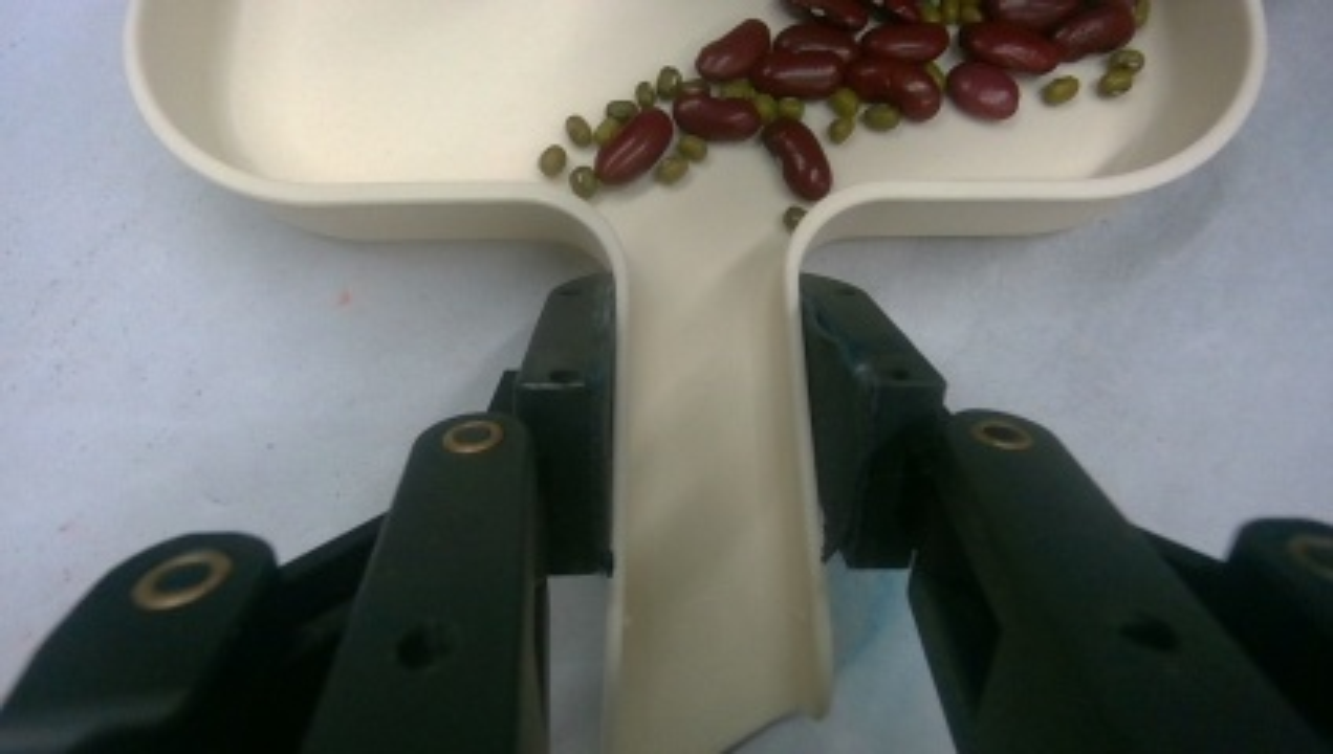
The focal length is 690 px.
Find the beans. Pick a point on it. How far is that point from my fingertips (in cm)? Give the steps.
Where the fingertips would meet: at (696, 347), depth ~ 10.8 cm
Beans: at (818, 76), depth ~ 10.9 cm
Forward = object depth - fingertip depth = 10.9 - 10.8 = 0.1 cm
Right of the fingertips ~ 2.0 cm
Down from the fingertips ~ -4.4 cm
Total distance = sqrt(forward**2 + right**2 + down**2) = sqrt(0.1**2 + 2.0**2 + (-4.4)**2) = 4.8 cm
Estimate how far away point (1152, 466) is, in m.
0.107
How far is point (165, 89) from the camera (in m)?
0.097
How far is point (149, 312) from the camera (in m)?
0.114
